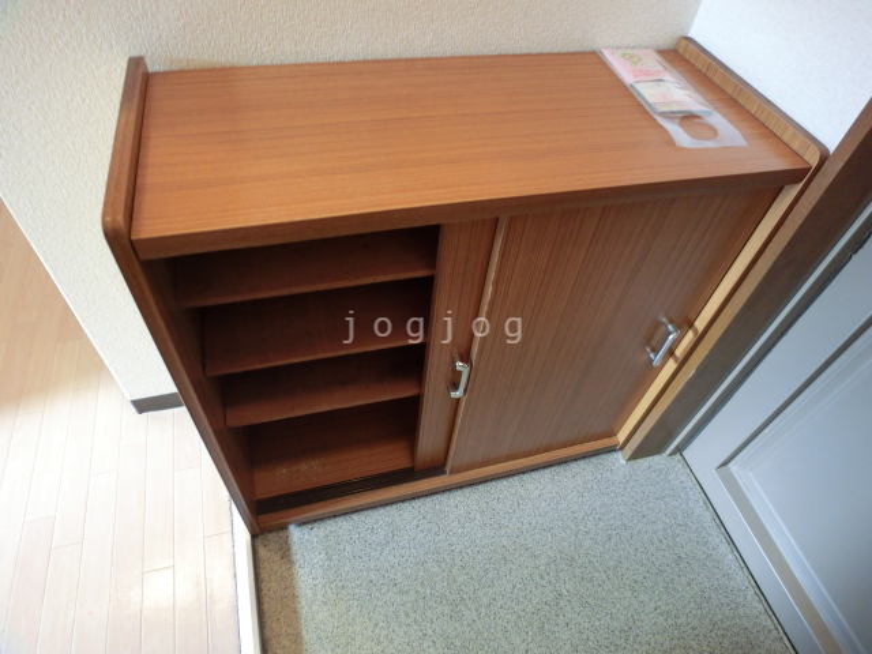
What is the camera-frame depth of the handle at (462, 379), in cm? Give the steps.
Opposite edges: (463, 361), (456, 399)
Physical size parallel to the image plane ≈ 7.9 cm
Apparent size = √((463 − 456)² + (399 − 361)²) = 39 px
Focal length ≈ 530 px
Depth = focal length × physical size ÷ apparent size = 530 × 7.9 ÷ 39 = 107.4 cm
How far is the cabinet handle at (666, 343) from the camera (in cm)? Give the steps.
Opposite edges: (671, 320), (651, 364)
Physical size parallel to the image plane ≈ 10.4 cm
Apparent size = √((671 − 651)² + (364 − 320)²) = 48 px
Depth = focal length × physical size ÷ apparent size = 530 × 10.4 ÷ 48 = 114.8 cm
